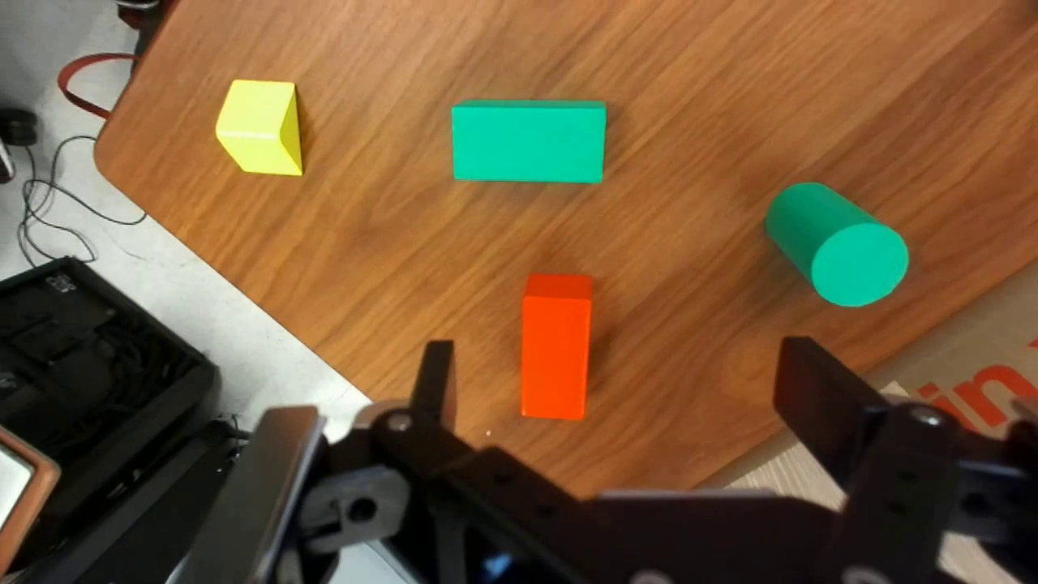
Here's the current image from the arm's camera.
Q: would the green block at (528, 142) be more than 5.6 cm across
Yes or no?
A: No.
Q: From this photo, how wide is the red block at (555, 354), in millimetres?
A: 30 mm.
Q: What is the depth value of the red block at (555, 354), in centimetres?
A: 27.1 cm.
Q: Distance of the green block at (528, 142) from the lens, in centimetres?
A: 24.3 cm.
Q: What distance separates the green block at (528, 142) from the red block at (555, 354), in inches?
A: 3.7 in.
